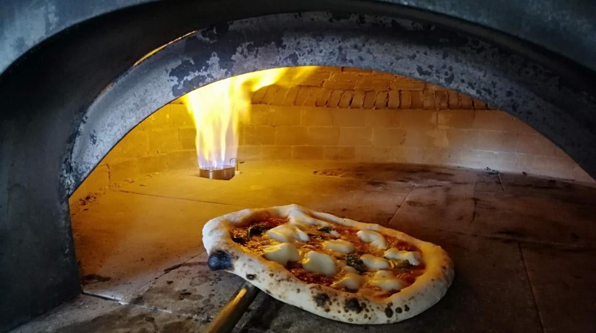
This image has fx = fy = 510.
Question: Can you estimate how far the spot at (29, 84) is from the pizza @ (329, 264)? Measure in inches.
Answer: ~15.1 inches

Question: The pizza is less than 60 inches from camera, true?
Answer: yes

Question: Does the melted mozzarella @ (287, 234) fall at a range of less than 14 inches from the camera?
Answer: no

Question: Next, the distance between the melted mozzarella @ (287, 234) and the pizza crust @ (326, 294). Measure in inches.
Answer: ~5.5 inches

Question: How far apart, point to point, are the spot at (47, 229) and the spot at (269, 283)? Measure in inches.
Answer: ~10.3 inches

